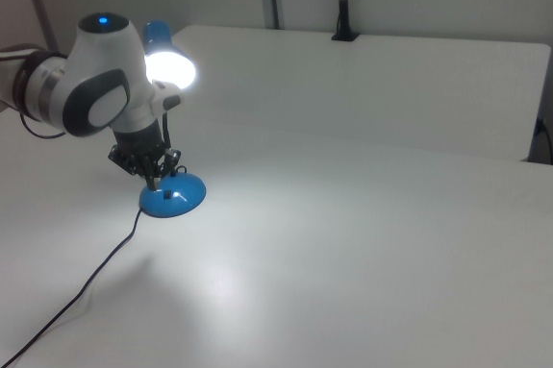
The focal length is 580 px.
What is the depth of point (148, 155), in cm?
99.5
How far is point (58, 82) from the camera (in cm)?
78.8
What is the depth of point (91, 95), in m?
0.788
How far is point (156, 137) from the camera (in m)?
0.970
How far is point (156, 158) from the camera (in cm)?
100.5
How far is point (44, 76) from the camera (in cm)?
79.9
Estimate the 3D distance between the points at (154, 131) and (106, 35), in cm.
20.5
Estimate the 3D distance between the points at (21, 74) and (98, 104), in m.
0.120
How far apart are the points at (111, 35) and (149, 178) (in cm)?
32.4
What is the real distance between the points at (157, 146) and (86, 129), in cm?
19.2
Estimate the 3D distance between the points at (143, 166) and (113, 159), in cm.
5.3
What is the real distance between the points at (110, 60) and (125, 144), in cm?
18.3
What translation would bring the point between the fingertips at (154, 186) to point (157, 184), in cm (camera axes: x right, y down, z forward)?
0.8, -0.4, -1.7
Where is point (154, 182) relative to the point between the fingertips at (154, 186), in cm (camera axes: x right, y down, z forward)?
0.4, -1.0, -2.3
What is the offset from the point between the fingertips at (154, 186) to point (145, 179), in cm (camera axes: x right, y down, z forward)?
-1.1, -1.5, -2.3
